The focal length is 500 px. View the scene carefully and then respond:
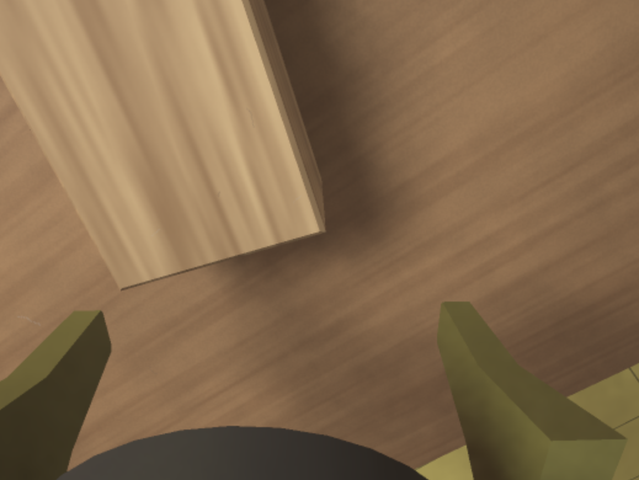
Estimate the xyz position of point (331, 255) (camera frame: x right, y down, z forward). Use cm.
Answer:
(0.4, 0.6, 18.4)

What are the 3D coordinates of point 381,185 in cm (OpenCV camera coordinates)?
(2.1, -1.9, 17.3)

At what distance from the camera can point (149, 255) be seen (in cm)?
13.1

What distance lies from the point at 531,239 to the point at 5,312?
20.1 centimetres

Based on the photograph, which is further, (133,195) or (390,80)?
(390,80)

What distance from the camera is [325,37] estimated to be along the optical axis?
0.151 metres

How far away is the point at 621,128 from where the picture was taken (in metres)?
0.166

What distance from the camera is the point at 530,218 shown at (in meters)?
0.180

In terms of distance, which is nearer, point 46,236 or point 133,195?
point 133,195

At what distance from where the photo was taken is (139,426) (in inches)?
8.65

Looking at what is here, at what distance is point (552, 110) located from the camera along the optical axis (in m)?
0.163

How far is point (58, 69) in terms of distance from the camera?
0.362ft

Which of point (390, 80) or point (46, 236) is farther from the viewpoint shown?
point (46, 236)

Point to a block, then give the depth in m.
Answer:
(147, 90), 0.113 m

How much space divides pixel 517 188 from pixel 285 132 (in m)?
0.096

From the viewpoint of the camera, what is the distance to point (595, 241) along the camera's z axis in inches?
7.27

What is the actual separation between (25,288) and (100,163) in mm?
97

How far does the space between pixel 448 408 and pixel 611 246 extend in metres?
0.093
